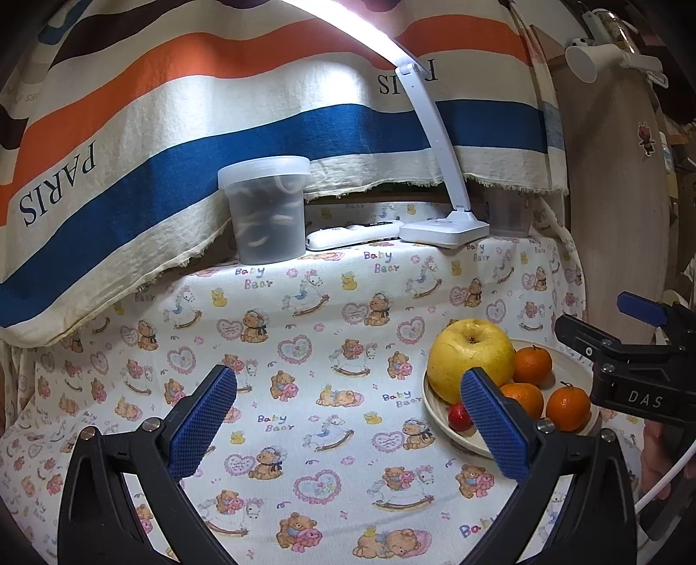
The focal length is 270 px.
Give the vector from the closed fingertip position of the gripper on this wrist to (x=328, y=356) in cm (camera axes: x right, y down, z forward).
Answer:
(-1.9, 3.7, 15.2)

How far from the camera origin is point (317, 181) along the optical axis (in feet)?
0.98

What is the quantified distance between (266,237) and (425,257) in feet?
0.57

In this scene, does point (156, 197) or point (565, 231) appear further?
point (565, 231)

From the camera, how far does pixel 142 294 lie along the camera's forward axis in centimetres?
22.3

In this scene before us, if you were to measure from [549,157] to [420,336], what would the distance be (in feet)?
0.96

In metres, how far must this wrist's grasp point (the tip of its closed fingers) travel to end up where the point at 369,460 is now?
0.12

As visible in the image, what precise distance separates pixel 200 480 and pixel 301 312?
0.19m

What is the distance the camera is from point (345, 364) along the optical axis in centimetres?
28.7

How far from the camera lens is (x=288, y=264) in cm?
26.1

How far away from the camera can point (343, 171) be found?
0.29 m

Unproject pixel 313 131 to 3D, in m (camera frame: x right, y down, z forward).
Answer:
(-0.038, -0.186, 0.271)

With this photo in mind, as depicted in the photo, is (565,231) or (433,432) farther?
(565,231)

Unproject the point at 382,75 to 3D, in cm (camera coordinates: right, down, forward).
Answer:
(5.4, -32.3, 30.3)

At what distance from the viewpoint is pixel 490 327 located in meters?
0.23

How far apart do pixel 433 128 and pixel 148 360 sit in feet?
1.42

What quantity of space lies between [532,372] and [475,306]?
119mm

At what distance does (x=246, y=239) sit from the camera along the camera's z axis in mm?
260

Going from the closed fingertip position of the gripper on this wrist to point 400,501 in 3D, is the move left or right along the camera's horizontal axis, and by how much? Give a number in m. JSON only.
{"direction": "right", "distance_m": 0.039}

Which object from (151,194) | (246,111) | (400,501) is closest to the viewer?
(400,501)

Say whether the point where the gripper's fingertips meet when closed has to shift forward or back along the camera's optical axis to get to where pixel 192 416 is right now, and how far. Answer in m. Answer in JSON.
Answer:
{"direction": "back", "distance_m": 0.059}

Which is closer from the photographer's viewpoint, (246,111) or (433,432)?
(433,432)

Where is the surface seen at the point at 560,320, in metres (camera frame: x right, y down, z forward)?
(0.139, 0.020, 0.132)

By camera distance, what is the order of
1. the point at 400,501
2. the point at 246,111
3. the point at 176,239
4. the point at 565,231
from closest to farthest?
the point at 400,501
the point at 176,239
the point at 246,111
the point at 565,231

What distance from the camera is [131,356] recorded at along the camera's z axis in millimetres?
230

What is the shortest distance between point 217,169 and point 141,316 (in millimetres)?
181

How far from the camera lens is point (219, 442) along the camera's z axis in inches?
7.97
